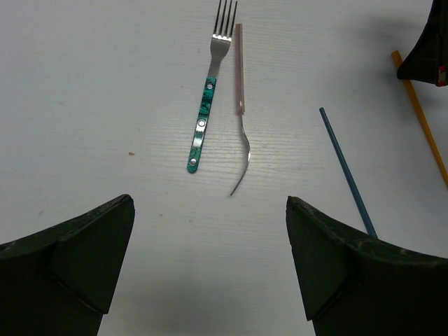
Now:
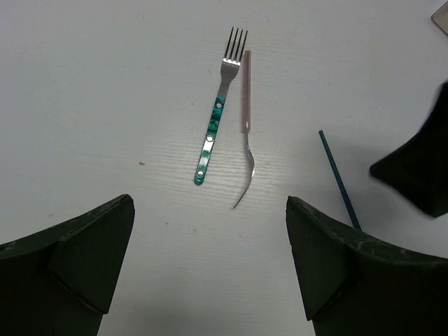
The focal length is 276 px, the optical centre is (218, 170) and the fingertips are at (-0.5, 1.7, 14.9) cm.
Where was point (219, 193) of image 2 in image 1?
[214, 181]
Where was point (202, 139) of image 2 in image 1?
[194, 124]
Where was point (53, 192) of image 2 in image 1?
[42, 188]
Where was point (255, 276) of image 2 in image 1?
[256, 265]
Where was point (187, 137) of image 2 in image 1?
[177, 123]
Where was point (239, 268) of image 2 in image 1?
[238, 258]
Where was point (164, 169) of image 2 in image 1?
[156, 158]
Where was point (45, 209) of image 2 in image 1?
[35, 207]
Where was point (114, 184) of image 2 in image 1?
[104, 177]
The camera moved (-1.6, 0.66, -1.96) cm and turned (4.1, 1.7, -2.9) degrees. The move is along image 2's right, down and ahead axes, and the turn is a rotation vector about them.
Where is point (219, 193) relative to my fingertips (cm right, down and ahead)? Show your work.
Same point in image 1: (214, 181)
Lens distortion: small
With the camera's turn undone = (214, 181) rotated by (-4.1, -1.7, 2.9) degrees = (205, 200)
Disparity in x = 205 - 219 = -14 px
Pixels from centre = 205 - 218 = -13 px
Depth = (focal length · move right - pixels from centre · move ahead) / disparity = (276 · (-1.6) - (-13) · (-1.96)) / (-14) = (-441.6 - 25.48) / (-14) = -467.08 / (-14) = 33.4 cm
Right of the camera = (x - centre x) · depth / focal length = (219 - 218) · 33.4 / 276 = 0.1 cm
Down from the camera = (y - centre y) · depth / focal length = (193 - 170) · 33.4 / 276 = 2.8 cm
From the fingertips = (right, down, depth) - fingertips = (0.1, 2.8, 33.4) - (-0.5, 1.7, 14.9) = (0.6, 1.1, 18.5) cm
Would closing now pinch that exact spot? no
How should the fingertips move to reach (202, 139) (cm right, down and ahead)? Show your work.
Same point in image 1: (194, 124)
Lens distortion: small
With the camera's turn undone = (194, 124) rotated by (-4.1, -1.7, 2.9) degrees = (188, 143)
Disparity in x = 188 - 202 = -14 px
Pixels from centre = 188 - 218 = -30 px
Depth = (focal length · move right - pixels from centre · move ahead) / disparity = (276 · (-1.6) - (-30) · (-1.96)) / (-14) = (-441.6 - 58.8) / (-14) = -500.4 / (-14) = 35.7 cm
Right of the camera = (x - centre x) · depth / focal length = (202 - 218) · 35.7 / 276 = -2.1 cm
Down from the camera = (y - centre y) · depth / focal length = (139 - 170) · 35.7 / 276 = -4.0 cm
From the fingertips = (right, down, depth) - fingertips = (-2.1, -4.0, 35.7) - (-0.5, 1.7, 14.9) = (-1.6, -5.7, 20.8) cm
Would closing now pinch that exact spot? no
